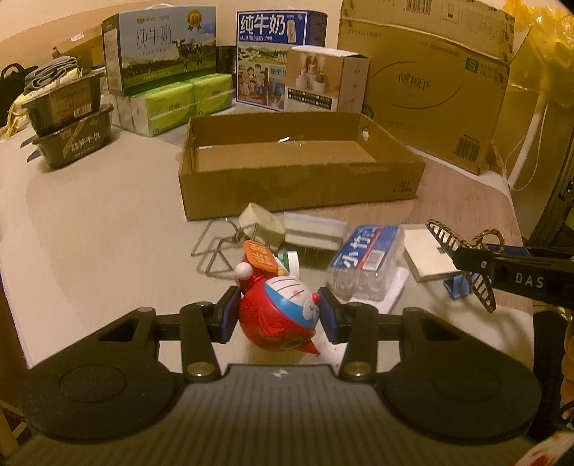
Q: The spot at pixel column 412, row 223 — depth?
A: Around 337 mm
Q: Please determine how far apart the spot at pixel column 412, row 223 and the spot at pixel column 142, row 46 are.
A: Around 617 mm
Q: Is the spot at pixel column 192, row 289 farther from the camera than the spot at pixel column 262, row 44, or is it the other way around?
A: The spot at pixel column 262, row 44
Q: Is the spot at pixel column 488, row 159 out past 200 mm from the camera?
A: Yes
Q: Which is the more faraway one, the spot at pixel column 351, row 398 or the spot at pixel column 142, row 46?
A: The spot at pixel column 142, row 46
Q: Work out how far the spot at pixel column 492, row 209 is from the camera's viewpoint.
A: Around 380 mm
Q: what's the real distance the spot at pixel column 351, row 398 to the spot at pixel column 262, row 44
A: Around 714 mm
